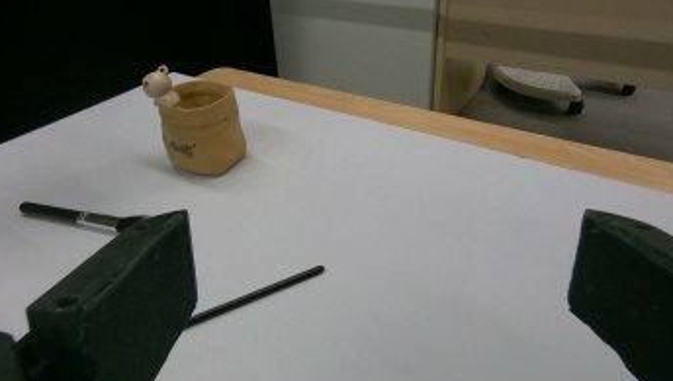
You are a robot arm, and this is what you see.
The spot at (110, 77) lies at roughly 1.27 m from the camera.
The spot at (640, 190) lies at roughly 0.38 m from the camera.
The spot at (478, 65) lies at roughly 1.91 m from the camera.
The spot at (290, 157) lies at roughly 0.46 m from the camera.
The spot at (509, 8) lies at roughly 1.33 m from the camera.
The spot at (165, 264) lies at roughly 0.08 m from the camera.
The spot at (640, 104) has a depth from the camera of 1.83 m.
